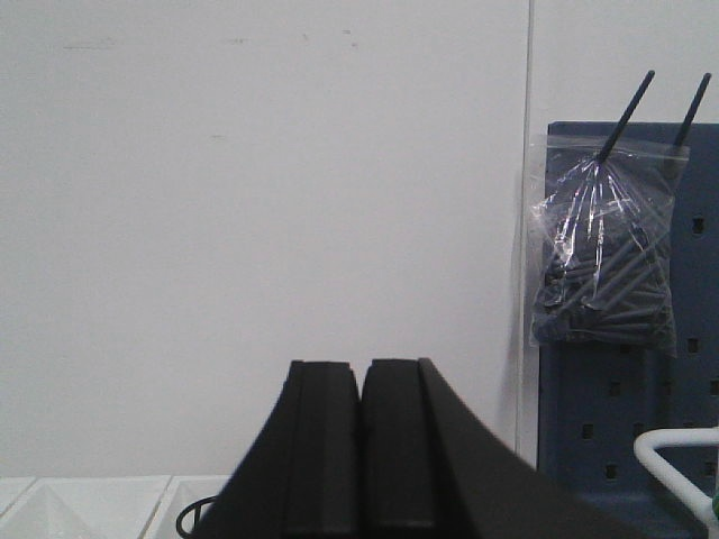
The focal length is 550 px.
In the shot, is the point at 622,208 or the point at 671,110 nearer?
the point at 622,208

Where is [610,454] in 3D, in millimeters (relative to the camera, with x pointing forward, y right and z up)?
(747, 334, -268)

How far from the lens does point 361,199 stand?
732 millimetres

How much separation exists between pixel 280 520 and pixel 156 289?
0.706 meters

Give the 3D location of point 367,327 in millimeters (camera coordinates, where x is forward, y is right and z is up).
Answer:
(746, 11, -100)

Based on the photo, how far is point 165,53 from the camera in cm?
70.5

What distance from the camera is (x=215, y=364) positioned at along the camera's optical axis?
0.738 metres

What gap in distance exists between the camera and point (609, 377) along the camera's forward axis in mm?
737

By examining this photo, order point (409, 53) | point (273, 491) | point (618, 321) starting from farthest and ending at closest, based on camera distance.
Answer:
point (409, 53) → point (618, 321) → point (273, 491)

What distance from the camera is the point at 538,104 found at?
731mm

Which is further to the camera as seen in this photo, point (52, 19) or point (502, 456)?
point (52, 19)

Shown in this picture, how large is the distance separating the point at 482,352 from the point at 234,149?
0.427 meters

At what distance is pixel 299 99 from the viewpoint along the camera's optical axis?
2.359 feet

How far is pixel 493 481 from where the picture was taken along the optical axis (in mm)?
73

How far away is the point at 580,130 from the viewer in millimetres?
718

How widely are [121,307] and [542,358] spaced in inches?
21.87

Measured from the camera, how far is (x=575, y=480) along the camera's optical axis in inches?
29.51

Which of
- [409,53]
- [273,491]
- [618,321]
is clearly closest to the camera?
[273,491]

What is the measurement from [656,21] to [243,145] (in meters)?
0.564

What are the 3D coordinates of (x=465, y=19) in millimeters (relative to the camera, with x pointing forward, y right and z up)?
(723, 137, 303)

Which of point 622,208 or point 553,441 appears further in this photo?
point 553,441

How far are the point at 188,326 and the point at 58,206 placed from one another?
8.76 inches

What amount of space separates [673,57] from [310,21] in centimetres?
47.8
